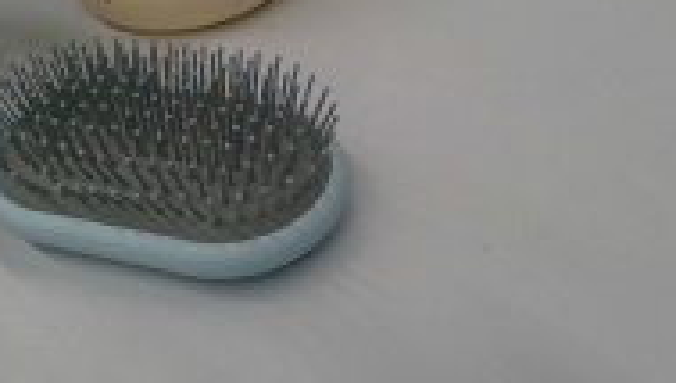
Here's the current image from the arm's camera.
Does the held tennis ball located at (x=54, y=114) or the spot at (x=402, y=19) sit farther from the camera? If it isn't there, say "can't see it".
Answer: can't see it
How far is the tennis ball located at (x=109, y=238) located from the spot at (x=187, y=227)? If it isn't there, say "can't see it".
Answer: can't see it
I want to know how far the spot at (x=84, y=134) is from the camera.
Answer: roughly 22.9cm
Depth reading at the spot at (x=559, y=173)?
Answer: roughly 25.0cm
Find the hairbrush. Give the pixel, then the depth in cm. If it isn't there, say "can't see it".
Answer: (x=162, y=159), 22.2cm
